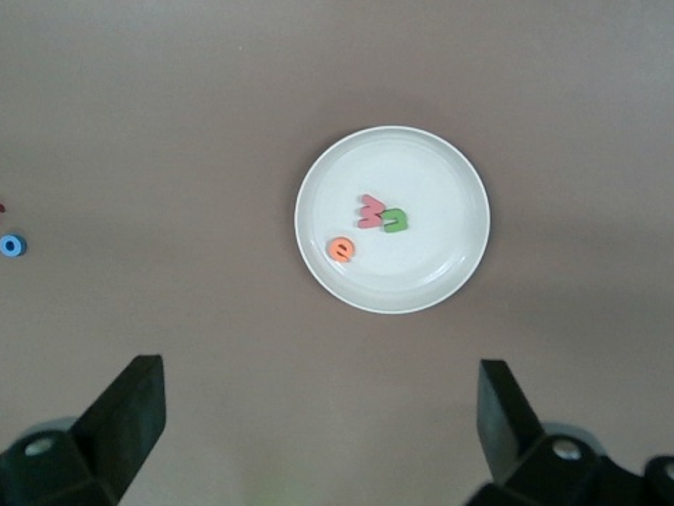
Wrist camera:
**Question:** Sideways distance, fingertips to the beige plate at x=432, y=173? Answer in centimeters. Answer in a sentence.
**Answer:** In the left-right direction, the beige plate at x=432, y=173 is displaced from the claw by 8.8 centimeters right.

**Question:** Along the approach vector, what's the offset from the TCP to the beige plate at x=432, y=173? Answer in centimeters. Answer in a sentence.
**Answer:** The forward distance from the fingertips along the gripper's pointing direction to the beige plate at x=432, y=173 is 39.1 centimeters.

